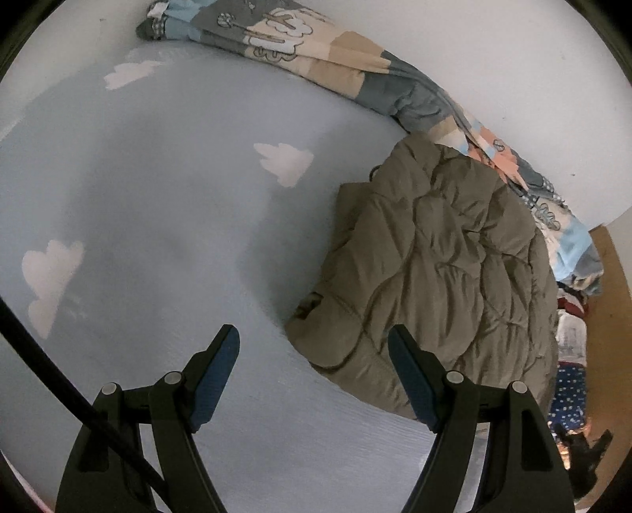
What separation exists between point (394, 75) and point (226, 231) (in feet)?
1.519

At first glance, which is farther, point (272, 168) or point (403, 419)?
point (272, 168)

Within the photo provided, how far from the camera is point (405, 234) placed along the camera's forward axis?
173 millimetres

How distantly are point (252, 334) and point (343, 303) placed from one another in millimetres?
82

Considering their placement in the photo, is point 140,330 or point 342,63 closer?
point 140,330

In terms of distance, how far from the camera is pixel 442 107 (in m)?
0.387

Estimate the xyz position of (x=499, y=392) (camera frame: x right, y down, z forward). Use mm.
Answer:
(68, 47, 60)

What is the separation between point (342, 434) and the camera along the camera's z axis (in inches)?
6.90

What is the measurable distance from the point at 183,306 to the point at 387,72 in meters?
0.536

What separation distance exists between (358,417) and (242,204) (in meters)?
0.233

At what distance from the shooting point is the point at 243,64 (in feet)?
1.194

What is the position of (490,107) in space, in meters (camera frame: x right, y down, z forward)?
(0.683, -0.602, 0.602)

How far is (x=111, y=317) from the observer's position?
143mm

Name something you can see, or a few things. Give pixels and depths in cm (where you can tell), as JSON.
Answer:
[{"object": "folded olive-brown quilted jacket", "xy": [442, 268], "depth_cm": 17.2}, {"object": "light blue bedsheet", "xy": [166, 221], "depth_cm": 19.4}, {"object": "white wall", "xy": [513, 59]}, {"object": "cable", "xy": [59, 379]}, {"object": "patchwork quilt", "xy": [324, 51]}]

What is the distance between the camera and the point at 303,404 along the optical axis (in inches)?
6.94

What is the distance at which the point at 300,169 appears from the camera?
284 mm

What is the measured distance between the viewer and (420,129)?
1.439ft

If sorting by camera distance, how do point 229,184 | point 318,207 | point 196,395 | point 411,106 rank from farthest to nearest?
point 411,106, point 318,207, point 229,184, point 196,395
